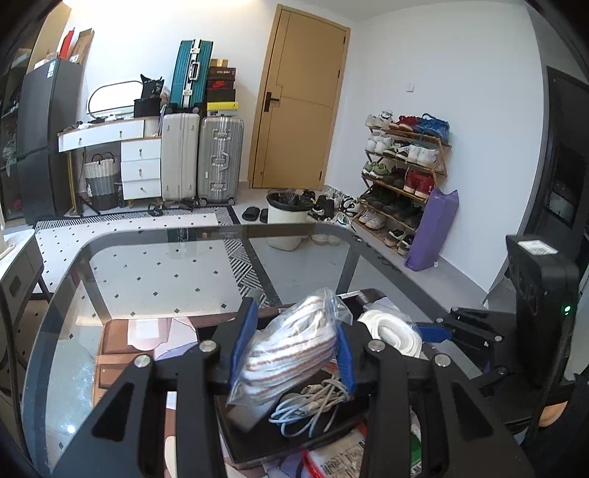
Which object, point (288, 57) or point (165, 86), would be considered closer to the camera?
point (165, 86)

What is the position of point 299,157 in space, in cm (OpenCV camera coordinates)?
(6.7, -97.8, 242.8)

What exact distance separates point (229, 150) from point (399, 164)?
1.337 m

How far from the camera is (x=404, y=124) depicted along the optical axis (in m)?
1.283

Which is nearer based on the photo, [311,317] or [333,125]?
[311,317]

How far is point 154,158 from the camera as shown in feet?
4.616

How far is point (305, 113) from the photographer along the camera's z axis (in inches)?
85.18

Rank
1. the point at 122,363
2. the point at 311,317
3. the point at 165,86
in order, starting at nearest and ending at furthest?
the point at 311,317 < the point at 122,363 < the point at 165,86

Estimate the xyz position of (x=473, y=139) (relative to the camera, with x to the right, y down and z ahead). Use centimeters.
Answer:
(121.4, -70.6, 103.8)

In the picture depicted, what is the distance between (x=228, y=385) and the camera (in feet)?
0.209

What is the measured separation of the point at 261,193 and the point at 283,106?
966 mm

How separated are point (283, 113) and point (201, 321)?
7.650 ft

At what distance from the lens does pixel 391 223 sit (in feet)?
5.720

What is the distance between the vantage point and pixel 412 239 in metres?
1.489

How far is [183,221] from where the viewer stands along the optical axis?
146.9 cm

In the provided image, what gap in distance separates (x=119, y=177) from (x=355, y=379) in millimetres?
2046

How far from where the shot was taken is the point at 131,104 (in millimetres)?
1306

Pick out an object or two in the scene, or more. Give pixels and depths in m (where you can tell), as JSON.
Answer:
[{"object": "white coil", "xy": [390, 327], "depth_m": 0.167}, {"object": "black tray", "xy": [296, 441]}, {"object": "glass table", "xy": [155, 272]}]
